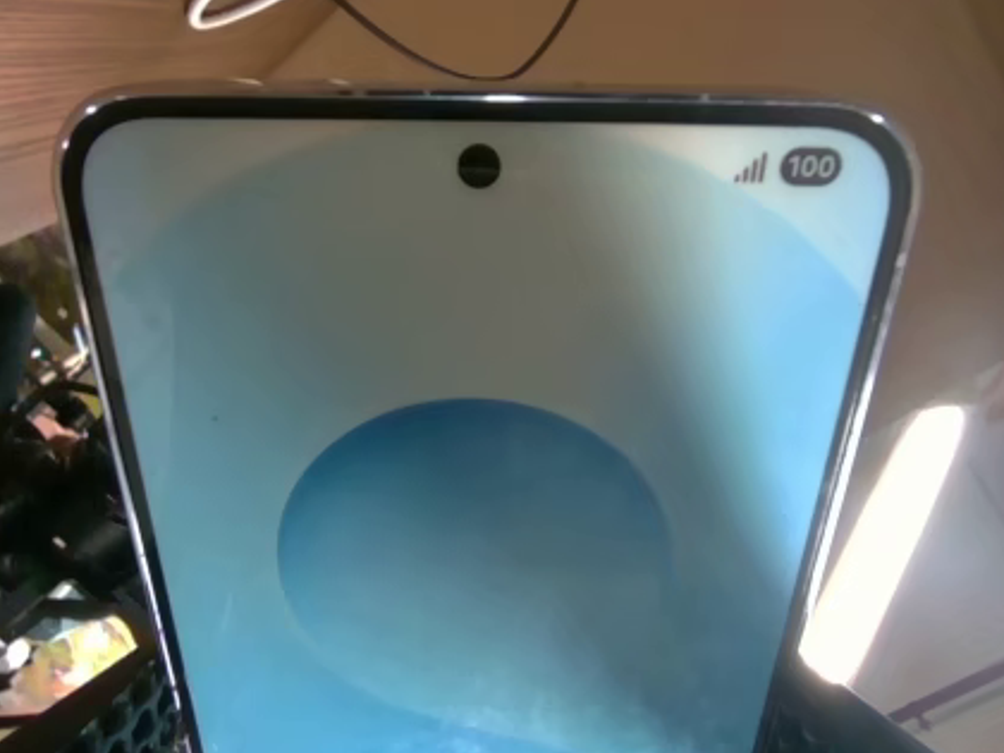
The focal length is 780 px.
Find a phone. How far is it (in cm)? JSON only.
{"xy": [488, 316], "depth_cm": 7.0}
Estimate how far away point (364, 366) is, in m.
0.072
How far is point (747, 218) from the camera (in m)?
0.065
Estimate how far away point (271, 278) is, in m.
0.068
